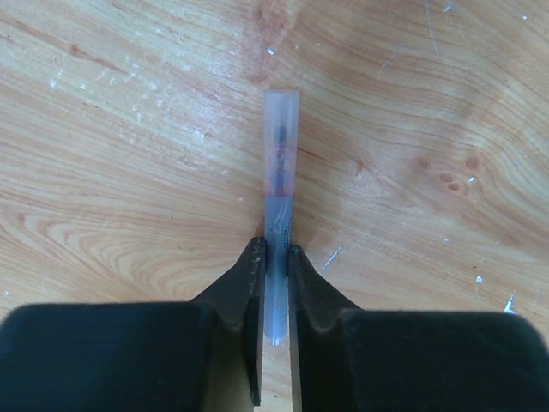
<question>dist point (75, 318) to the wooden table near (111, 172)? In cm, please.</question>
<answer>12.0 cm.</answer>
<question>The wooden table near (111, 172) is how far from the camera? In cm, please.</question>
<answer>13.9 cm.</answer>
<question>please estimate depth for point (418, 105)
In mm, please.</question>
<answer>122 mm.</answer>
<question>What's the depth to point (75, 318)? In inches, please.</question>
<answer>1.3 in.</answer>
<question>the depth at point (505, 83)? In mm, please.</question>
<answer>117 mm.</answer>
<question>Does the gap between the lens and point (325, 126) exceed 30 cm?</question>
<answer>Nope.</answer>
